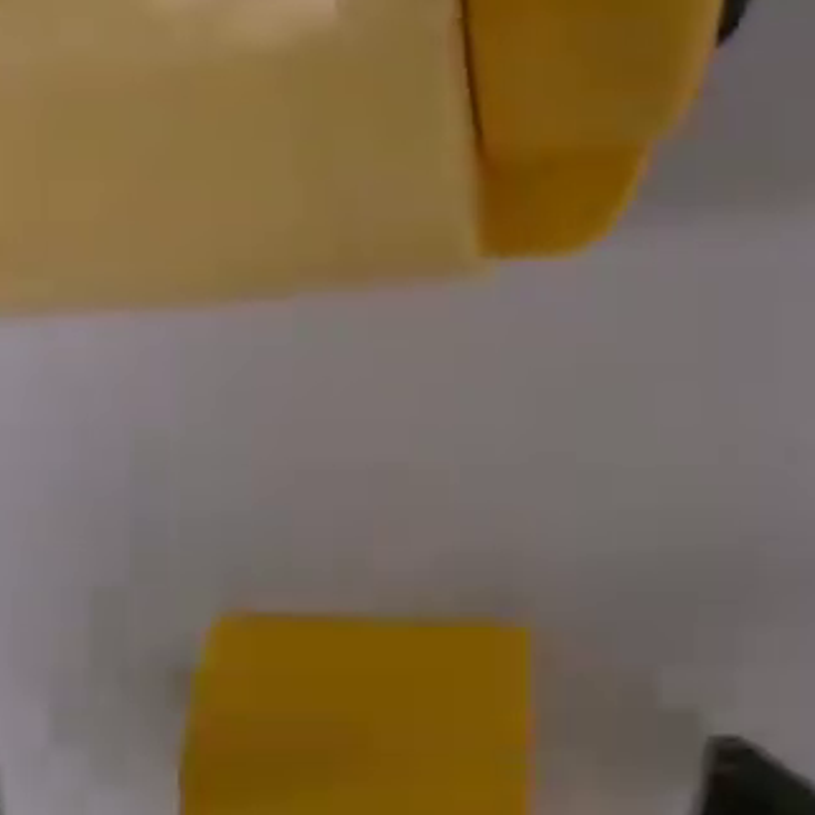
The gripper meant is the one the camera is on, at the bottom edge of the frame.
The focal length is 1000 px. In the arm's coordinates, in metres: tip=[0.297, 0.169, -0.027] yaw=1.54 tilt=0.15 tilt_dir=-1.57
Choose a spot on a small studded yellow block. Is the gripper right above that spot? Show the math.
Small studded yellow block: pixel (359, 745)
Spot straight below the gripper: (343, 800)
Offset right in the image ~ 0.003 m
Offset up in the image ~ 0.013 m
Image right, in the arm's axes = (cos(yaw), sin(yaw)) = (cos(1.54), sin(1.54)) = (0.031, 1.000)
Image up, in the arm's axes = (-sin(yaw), cos(yaw)) = (-1.000, 0.031)
Move = offset right * image right + offset up * image up = 0.003 * (0.031, 1.000) + 0.013 * (-1.000, 0.031) = (-0.013, 0.003) m
Goal = tip + move = (0.297, 0.169) + (-0.013, 0.003) = (0.284, 0.172) m
Distance to move = sqrt((-0.013)**2 + 0.003**2) = 0.013 m
Lined up (within 0.02 m)? 0.013 < 0.02, so yes
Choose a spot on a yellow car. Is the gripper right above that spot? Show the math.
Yellow car: pixel (133, 145)
Spot straight below the gripper: (343, 800)
Offset right in the image ~ -0.005 m
Offset up in the image ~ 0.066 m
Image right, in the arm's axes = (cos(yaw), sin(yaw)) = (cos(1.54), sin(1.54)) = (0.031, 1.000)
Image up, in the arm's axes = (-sin(yaw), cos(yaw)) = (-1.000, 0.031)
Move = offset right * image right + offset up * image up = -0.005 * (0.031, 1.000) + 0.066 * (-1.000, 0.031) = (-0.066, -0.003) m
Goal = tip + move = (0.297, 0.169) + (-0.066, -0.003) = (0.231, 0.166) m
Distance to move = sqrt((-0.066)**2 + (-0.003)**2) = 0.066 m
Lined up (within 0.02 m)? 0.066 >= 0.02, so no
